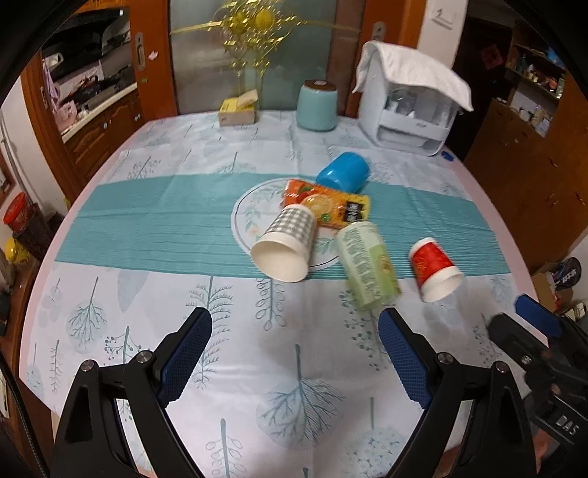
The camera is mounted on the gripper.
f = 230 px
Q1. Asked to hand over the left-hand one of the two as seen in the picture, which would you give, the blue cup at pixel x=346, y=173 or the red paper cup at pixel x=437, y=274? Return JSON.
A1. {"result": "the blue cup"}

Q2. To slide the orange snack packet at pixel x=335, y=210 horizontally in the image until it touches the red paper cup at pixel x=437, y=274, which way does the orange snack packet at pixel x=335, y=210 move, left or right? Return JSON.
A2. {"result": "right"}

